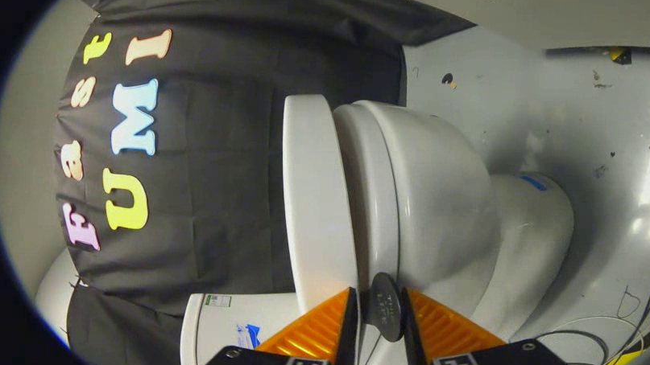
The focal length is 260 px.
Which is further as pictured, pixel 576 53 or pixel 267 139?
pixel 267 139

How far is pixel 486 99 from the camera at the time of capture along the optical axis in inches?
24.32

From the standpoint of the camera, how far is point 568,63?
0.315 m

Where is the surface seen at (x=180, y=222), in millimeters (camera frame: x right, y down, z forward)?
(-678, 209, 1048)

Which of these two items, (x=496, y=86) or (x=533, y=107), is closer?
(x=533, y=107)

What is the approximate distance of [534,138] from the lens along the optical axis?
17.92 inches

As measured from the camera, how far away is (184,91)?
982 millimetres

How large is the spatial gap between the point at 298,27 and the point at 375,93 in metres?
0.538

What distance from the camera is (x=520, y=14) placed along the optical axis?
22.7 centimetres

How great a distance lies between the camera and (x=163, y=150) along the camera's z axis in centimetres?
100.4

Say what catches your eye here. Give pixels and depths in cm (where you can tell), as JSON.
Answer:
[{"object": "grey floor", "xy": [582, 146], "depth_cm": 32.3}, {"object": "toilet bowl", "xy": [437, 203]}, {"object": "white toilet lid", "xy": [315, 203]}]

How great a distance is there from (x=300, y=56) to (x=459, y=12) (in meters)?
0.898

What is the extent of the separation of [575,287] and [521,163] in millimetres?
381

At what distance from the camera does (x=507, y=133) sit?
54.4 centimetres

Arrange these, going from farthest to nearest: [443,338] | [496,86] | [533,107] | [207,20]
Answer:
1. [207,20]
2. [496,86]
3. [533,107]
4. [443,338]

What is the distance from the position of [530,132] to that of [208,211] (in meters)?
1.220

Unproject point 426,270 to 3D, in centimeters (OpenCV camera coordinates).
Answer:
(5.6, 5.9, 13.3)

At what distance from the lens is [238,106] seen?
3.450ft
